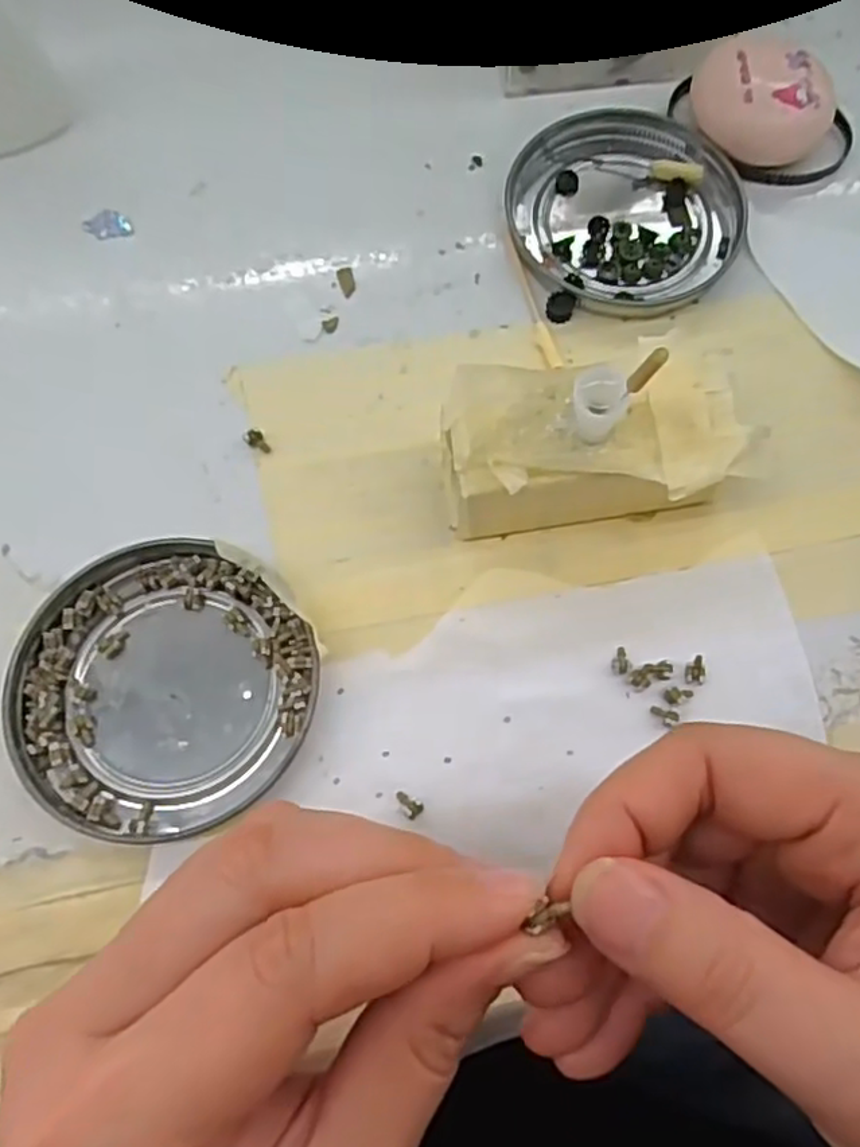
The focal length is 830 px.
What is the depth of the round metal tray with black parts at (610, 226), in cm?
28.3
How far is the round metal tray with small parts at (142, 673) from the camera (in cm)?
22.5
